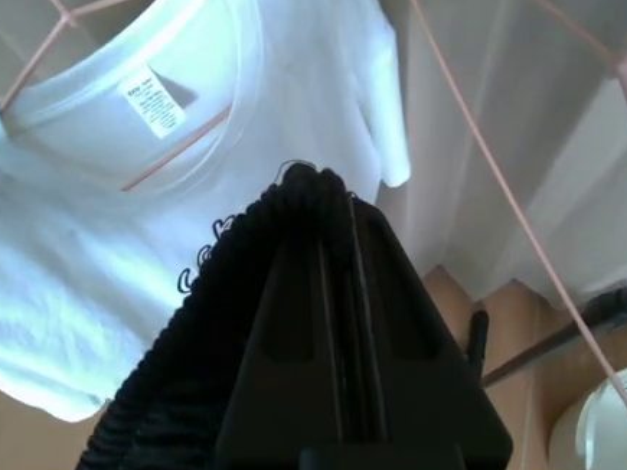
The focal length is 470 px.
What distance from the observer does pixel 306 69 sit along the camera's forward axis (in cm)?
39.6

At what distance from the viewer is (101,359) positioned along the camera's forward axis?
449 mm

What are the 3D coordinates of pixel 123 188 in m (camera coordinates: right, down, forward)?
(-0.146, -0.036, 0.355)

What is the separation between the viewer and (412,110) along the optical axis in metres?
0.584

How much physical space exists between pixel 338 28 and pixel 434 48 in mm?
162

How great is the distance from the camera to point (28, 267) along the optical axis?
33.4 cm

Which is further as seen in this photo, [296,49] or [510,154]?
[510,154]

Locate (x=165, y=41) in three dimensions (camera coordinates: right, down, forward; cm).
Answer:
(-9.5, -12.4, 29.8)

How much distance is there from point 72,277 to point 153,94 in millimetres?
165

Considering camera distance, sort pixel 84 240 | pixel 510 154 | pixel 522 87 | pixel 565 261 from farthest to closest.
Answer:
pixel 565 261, pixel 510 154, pixel 522 87, pixel 84 240

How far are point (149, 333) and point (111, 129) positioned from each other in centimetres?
26.5

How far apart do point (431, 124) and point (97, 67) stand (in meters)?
0.460

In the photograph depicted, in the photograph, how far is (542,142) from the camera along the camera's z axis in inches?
23.57

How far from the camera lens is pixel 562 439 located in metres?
0.991

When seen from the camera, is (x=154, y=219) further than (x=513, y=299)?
No

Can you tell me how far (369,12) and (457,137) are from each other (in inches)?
13.95

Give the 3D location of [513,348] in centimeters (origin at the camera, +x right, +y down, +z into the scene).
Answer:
(50.6, 28.7, 120.1)

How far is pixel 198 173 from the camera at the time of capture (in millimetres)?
399

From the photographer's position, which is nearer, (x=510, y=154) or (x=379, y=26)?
(x=379, y=26)

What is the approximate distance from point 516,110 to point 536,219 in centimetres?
27.8

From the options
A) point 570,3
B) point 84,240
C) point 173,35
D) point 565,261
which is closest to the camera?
point 173,35

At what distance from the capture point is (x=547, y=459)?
3.571 feet

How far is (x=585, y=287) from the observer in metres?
1.013
